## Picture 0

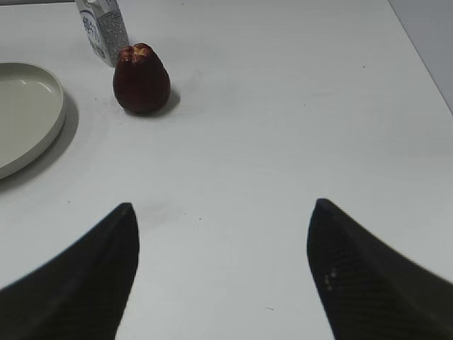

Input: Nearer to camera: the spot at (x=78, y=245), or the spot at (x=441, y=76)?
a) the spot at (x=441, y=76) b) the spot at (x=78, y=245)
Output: b
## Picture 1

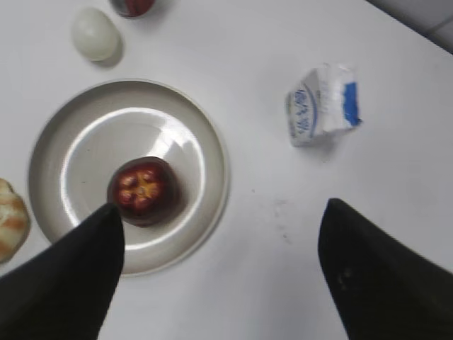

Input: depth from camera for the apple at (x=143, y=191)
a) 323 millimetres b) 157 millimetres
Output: a
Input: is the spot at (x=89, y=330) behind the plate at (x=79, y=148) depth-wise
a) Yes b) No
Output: b
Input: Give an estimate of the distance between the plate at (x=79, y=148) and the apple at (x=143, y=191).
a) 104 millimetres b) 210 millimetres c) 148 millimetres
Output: a
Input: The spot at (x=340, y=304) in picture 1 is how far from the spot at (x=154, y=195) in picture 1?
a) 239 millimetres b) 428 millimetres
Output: a
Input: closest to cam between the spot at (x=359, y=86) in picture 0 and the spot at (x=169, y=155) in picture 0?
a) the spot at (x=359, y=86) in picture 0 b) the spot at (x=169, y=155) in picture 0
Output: b
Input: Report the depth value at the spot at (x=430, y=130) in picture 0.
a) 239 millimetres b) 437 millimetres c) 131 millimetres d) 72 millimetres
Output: b
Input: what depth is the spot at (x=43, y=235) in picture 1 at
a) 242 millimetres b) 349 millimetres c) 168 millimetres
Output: b
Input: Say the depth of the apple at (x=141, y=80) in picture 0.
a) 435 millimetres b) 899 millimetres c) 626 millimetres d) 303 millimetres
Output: a
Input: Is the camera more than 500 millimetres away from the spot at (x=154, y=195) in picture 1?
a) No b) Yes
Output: a
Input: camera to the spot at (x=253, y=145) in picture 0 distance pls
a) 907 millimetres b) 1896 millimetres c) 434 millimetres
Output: c
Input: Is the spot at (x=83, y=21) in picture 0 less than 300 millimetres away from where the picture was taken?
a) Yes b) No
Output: b
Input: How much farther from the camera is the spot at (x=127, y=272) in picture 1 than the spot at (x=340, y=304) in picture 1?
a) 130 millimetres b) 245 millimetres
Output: b
